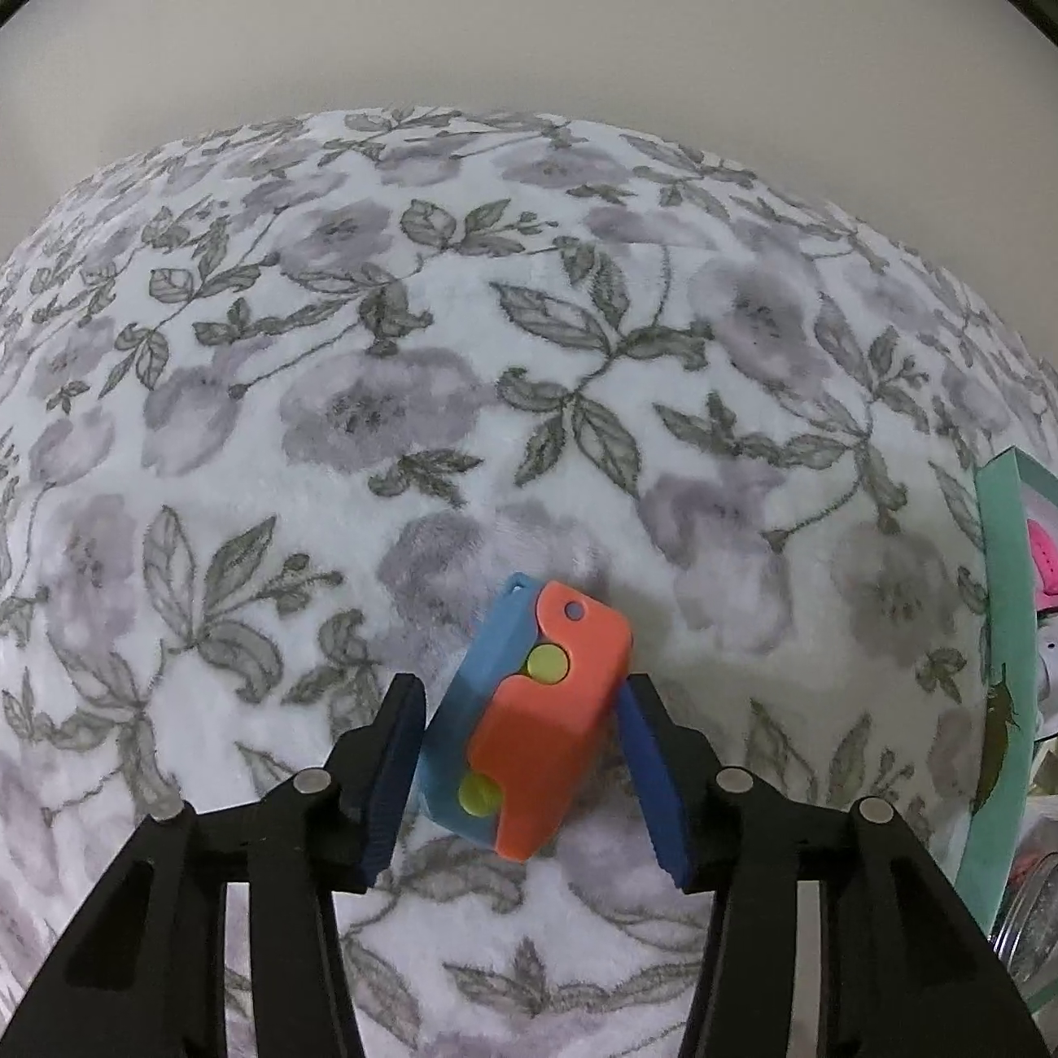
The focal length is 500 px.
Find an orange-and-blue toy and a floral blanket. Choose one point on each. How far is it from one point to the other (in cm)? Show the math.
Orange-and-blue toy: at (517, 729), depth ≈ 11.2 cm
Floral blanket: at (227, 461), depth ≈ 16.0 cm
Gap across the image ≈ 13.1 cm
Depth gap = 16.0 − 11.2 = 4.8 cm
Distance = √(gap across the image² + depth gap²) = √(13.1² + 4.8²) = 14.0 cm
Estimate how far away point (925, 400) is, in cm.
18.5
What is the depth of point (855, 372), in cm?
18.5
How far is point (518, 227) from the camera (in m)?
0.205
